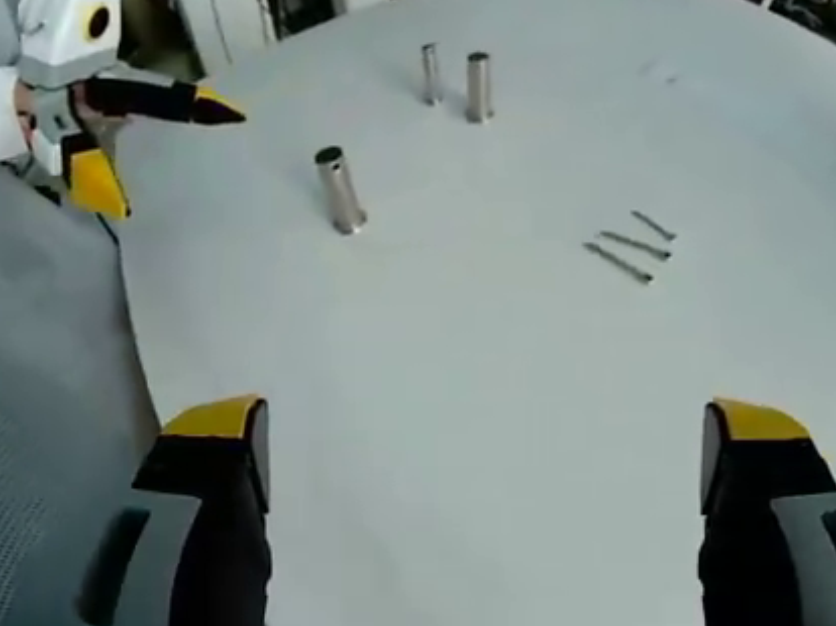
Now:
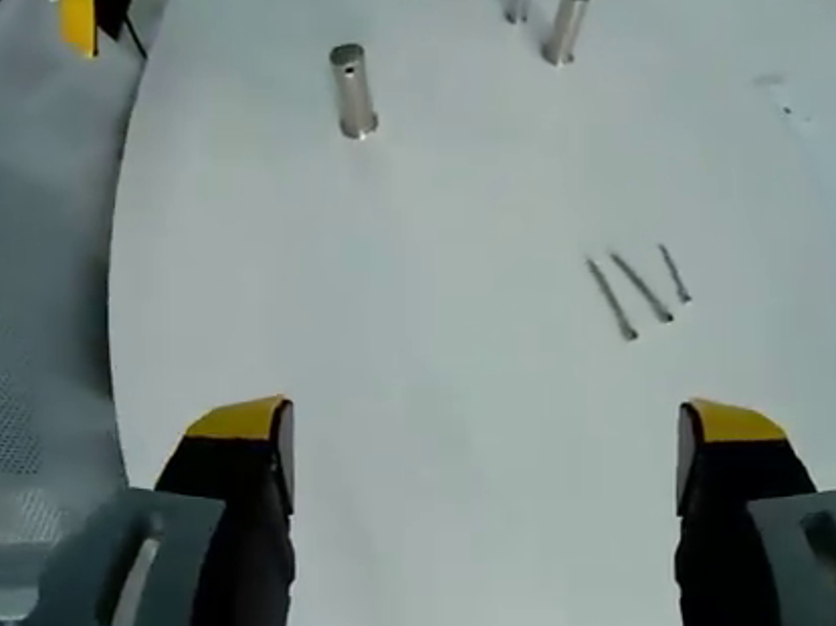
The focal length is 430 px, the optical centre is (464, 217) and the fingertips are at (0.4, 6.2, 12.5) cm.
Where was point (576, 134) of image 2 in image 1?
[525, 163]
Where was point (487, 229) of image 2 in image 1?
[495, 253]
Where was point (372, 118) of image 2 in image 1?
[360, 214]
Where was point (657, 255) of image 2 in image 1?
[635, 220]
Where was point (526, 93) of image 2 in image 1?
[470, 150]
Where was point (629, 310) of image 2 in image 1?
[633, 262]
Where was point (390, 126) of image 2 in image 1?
[376, 212]
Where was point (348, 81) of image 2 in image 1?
[336, 179]
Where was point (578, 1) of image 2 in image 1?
[481, 62]
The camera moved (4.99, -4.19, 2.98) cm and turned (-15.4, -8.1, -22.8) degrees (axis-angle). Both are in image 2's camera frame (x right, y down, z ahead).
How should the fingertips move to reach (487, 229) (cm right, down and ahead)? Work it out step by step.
In image 1: (495, 253)
Lens distortion: small
Corrected for the turn = (495, 253) rotated by (15.4, 8.1, 22.8) degrees = (563, 161)
Shift in x = 563 − 487 = 76 px
Pixels from centre = 563 − 464 = 99 px
Depth = (focal length × move right − pixels from centre × move ahead) / shift = (430 × 4.99 − 99 × 2.98) / 76 = (2145.7 − 295.02) / 76 = 1850.68 / 76 = 24.4 cm
Right of the camera = (x − centre x) × depth / focal length = (487 − 464) × 24.4 / 430 = 1.3 cm
Down from the camera = (y − centre y) × depth / focal length = (229 − 217) × 24.4 / 430 = 0.7 cm
Offset = (right, down, depth) − fingertips = (1.3, 0.7, 24.4) − (0.4, 6.2, 12.5) = (0.9, -5.5, 11.9) cm
Between the fingers? no
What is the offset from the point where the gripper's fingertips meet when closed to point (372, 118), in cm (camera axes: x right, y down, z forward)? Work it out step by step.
In image 1: (360, 214)
Lens distortion: small
Corrected for the turn = (360, 214) rotated by (15.4, 8.1, 22.8) degrees = (451, 70)
Shift in x = 451 − 372 = 79 px
Pixels from centre = 451 − 464 = -13 px
Depth = (focal length × move right − pixels from centre × move ahead) / shift = (430 × 4.99 − (-13) × 2.98) / 79 = (2145.7 − (-38.74)) / 79 = 2184.44 / 79 = 27.7 cm
Right of the camera ≈ -6.1 cm
Down from the camera ≈ -6.7 cm
Offset = (right, down, depth) − fingertips = (-6.1, -6.7, 27.7) − (0.4, 6.2, 12.5) = (-6.5, -12.9, 15.2) cm
Between the fingers? no
